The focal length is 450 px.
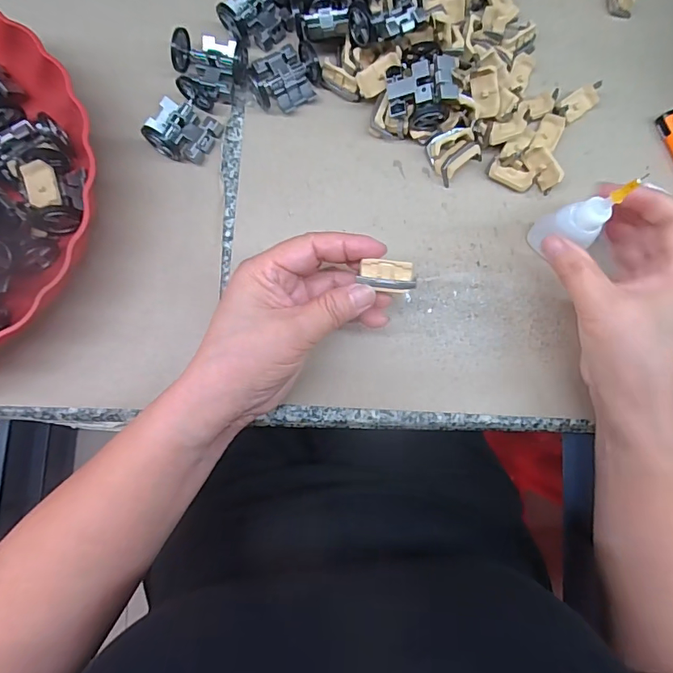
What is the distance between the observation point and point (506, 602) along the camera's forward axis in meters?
0.212

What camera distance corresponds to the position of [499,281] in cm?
31.3

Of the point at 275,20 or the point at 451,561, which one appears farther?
the point at 275,20

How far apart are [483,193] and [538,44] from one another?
13.6 cm

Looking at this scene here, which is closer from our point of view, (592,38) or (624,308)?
(624,308)

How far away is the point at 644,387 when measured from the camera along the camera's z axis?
0.244 meters

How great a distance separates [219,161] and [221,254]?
7.0cm

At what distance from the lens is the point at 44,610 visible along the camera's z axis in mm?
233

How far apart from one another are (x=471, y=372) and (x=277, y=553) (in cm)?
16.9

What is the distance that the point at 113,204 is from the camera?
0.304 m

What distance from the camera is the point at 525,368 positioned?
12.15 inches

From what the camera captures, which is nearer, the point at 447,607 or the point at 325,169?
the point at 447,607

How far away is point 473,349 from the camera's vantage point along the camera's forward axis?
310mm

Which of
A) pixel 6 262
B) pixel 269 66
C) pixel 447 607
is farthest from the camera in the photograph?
pixel 269 66

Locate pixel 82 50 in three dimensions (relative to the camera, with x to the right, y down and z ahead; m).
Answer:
(-0.183, -0.207, 0.323)

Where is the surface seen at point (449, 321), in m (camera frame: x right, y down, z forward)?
(0.079, -0.010, 0.312)

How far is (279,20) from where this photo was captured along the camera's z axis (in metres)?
0.326

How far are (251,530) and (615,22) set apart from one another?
471mm

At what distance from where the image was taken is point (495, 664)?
17.8cm

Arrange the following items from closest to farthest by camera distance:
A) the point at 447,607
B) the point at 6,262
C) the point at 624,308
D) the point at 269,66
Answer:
the point at 447,607 < the point at 624,308 < the point at 6,262 < the point at 269,66

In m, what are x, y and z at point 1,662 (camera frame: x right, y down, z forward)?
(-0.163, 0.159, 0.228)

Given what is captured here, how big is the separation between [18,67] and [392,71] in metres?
0.254

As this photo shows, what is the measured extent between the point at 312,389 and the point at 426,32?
0.272 m
